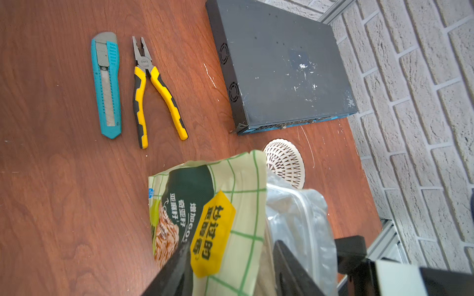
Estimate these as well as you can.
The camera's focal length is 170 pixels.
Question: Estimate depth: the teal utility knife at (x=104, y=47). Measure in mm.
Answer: Approximately 253 millimeters.

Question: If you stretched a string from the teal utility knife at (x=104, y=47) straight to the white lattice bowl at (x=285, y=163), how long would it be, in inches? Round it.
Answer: 15 inches

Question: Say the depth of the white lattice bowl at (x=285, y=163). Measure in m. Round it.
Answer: 0.37 meters or so.

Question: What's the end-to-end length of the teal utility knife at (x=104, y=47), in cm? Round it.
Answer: Best guess, 16 centimeters.

